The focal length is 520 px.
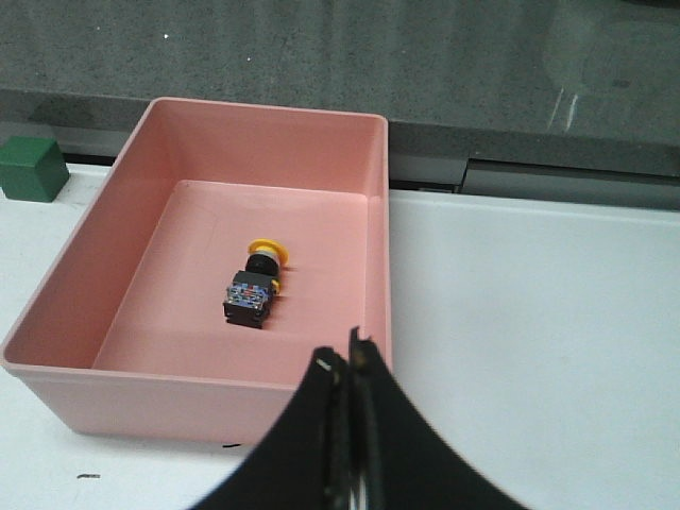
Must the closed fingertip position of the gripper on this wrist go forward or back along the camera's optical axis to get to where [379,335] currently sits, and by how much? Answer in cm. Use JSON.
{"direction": "forward", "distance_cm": 25.3}

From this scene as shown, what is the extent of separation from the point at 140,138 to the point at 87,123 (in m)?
0.114

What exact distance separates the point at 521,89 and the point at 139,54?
445 mm

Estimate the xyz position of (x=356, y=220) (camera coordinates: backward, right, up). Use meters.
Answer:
(-0.567, 0.021, 0.024)

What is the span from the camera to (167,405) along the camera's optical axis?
1.116 feet

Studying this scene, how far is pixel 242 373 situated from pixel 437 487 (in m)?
0.383

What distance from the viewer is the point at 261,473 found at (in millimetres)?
68

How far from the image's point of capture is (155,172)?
532 mm

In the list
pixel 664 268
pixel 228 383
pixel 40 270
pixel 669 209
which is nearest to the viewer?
pixel 228 383

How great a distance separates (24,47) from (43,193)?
0.621ft

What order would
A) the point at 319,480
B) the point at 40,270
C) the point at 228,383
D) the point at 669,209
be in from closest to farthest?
the point at 319,480, the point at 228,383, the point at 40,270, the point at 669,209

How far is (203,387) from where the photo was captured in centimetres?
31.6

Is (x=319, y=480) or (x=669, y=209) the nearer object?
(x=319, y=480)

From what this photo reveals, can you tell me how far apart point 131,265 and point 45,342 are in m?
0.136

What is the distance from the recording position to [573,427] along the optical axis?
1.361ft

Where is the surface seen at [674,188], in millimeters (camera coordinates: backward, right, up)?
(-597, 381, 61)

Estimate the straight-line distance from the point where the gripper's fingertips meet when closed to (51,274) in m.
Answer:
0.317

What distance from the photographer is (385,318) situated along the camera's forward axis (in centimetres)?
35.7

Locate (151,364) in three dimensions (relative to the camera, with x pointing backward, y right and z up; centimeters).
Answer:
(-42.9, -15.1, -10.0)

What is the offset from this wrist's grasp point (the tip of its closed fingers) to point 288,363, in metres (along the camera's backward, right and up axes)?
(-0.321, -0.043, -0.070)

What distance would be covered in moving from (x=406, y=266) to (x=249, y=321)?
6.71 inches

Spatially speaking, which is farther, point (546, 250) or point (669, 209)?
point (669, 209)

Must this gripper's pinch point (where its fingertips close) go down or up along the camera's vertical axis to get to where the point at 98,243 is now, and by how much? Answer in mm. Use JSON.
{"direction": "up", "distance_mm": 31}

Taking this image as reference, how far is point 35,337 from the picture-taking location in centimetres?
34.9

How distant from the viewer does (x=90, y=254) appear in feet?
1.357

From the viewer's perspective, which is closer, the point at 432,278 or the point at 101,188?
the point at 101,188

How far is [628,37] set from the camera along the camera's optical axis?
29.13 inches
